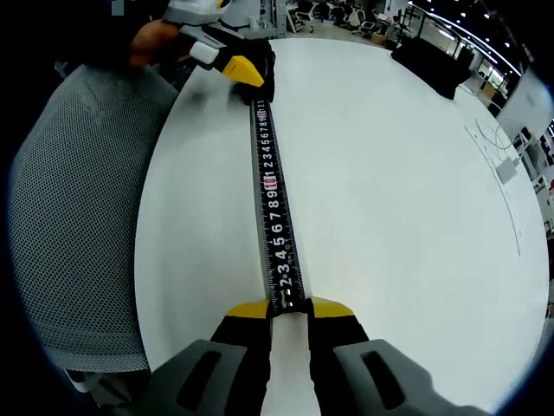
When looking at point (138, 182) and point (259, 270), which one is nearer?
point (259, 270)

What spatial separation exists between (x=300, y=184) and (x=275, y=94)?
0.156 metres

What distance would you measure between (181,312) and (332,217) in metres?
0.153

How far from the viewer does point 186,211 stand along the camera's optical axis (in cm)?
15.6

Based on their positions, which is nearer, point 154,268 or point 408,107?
point 154,268

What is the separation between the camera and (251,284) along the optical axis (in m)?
0.131

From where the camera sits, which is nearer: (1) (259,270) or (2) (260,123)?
(1) (259,270)

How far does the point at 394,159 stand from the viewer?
0.173 metres

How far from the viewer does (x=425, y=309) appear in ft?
0.367

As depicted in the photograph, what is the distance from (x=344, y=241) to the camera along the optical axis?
0.463ft

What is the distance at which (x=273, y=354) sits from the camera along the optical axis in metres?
0.108

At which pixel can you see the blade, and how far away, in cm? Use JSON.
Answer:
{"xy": [269, 182], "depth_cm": 15.1}

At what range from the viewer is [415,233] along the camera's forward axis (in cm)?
14.0

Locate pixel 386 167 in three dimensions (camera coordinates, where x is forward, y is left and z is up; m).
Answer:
(0.169, -0.108, 0.047)

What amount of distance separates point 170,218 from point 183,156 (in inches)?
3.07

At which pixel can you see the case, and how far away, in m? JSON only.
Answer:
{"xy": [267, 76], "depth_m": 0.179}

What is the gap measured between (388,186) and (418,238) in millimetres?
59

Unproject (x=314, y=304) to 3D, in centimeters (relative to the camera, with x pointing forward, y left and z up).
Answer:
(9.3, -1.7, -5.1)

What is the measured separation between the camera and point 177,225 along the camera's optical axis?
0.151 meters
